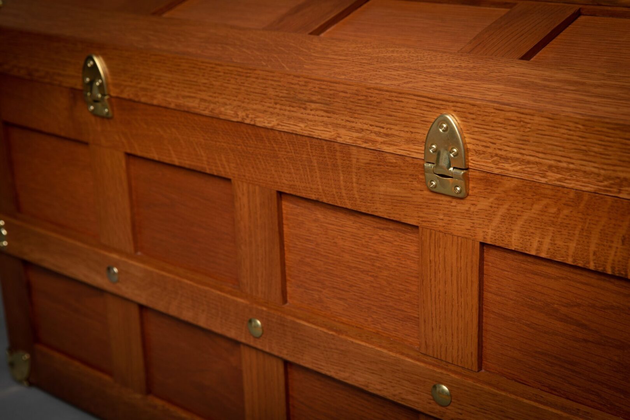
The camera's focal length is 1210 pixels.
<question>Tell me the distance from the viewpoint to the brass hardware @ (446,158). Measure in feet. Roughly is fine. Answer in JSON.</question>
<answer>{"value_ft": 4}</answer>
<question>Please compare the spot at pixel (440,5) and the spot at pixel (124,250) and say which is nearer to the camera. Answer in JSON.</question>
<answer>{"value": "spot at pixel (440,5)"}</answer>
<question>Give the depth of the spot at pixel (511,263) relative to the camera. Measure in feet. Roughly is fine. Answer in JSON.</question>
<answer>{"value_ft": 4}</answer>
